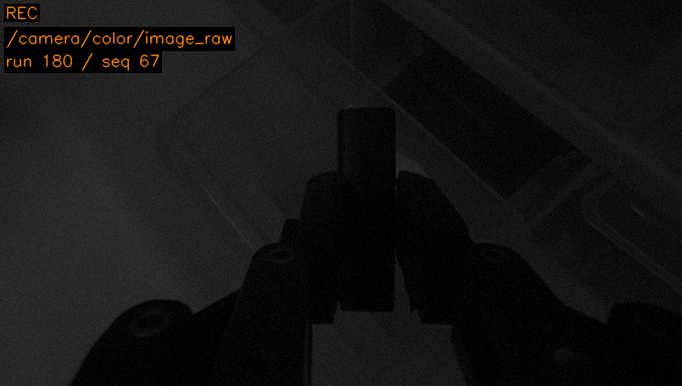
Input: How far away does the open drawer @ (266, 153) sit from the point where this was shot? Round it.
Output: Approx. 9 inches.
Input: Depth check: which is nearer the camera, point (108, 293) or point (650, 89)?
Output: Point (650, 89).
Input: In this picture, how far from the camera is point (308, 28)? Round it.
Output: Approx. 6 inches.
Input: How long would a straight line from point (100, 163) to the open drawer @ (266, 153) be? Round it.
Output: Approx. 5 inches.
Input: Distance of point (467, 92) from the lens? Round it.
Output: Approx. 9 inches.
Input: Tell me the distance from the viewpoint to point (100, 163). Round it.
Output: Approx. 10 inches.
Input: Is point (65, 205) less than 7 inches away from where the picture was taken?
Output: No.
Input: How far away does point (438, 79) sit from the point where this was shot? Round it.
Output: Approx. 9 inches.
